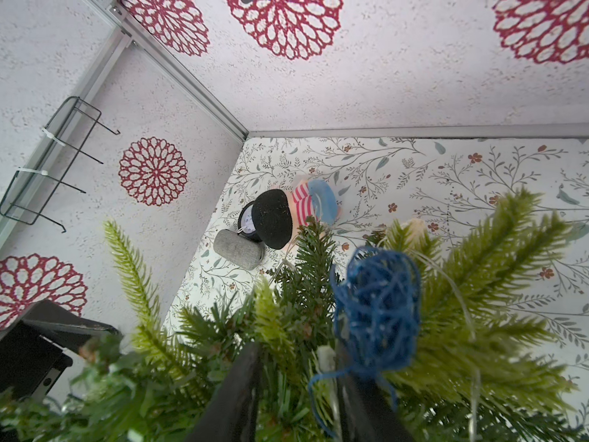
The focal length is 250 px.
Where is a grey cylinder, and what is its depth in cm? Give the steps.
Pixel: (239, 249)
Endpoints: (233, 263), (243, 237)
Apparent span = √((243 - 233)² + (263 - 237)²) = 28 px
Actual span ≈ 6.2 cm
Depth = focal length · actual span / apparent span = 250 · 6.2 / 28 = 55.4 cm
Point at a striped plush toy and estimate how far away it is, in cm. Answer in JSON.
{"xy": [310, 205], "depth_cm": 46.8}
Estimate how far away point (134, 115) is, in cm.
60.7
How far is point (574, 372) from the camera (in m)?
0.273
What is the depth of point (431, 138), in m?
0.466
